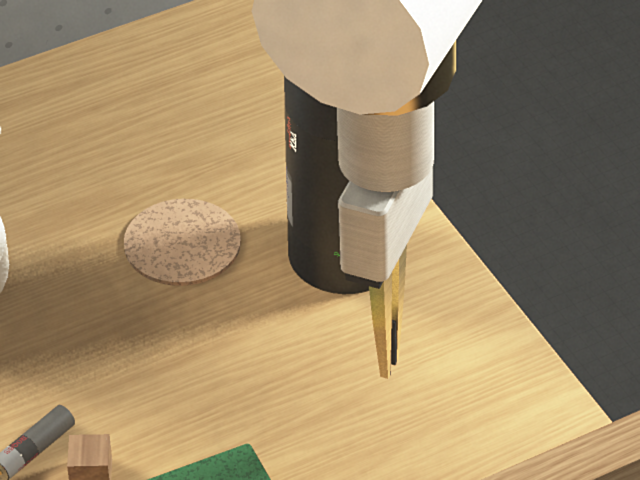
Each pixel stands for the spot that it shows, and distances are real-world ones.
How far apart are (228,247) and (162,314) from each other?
0.080 meters

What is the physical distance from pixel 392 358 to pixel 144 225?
0.291 meters

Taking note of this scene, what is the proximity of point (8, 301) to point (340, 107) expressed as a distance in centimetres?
47.6

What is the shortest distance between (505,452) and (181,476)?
23.0 centimetres

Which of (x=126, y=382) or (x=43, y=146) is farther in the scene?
(x=43, y=146)

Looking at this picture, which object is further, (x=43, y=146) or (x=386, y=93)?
(x=43, y=146)

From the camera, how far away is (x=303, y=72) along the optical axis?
1.375 m

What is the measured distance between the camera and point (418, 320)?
175.6 cm

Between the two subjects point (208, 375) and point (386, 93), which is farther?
point (208, 375)

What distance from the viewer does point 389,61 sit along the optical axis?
133.8 cm

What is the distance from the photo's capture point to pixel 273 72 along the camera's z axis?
1.947 meters

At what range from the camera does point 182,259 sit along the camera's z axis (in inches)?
70.68

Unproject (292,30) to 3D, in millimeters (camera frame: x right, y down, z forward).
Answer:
(-16, -118, 1356)

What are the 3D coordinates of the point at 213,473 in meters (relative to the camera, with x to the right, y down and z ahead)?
(-0.071, 0.157, 1.611)

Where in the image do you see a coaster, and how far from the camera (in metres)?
(182, 242), 1.808 metres

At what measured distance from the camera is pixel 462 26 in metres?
1.377

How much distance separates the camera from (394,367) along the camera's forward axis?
1.724m

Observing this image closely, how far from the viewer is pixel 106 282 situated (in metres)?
1.785
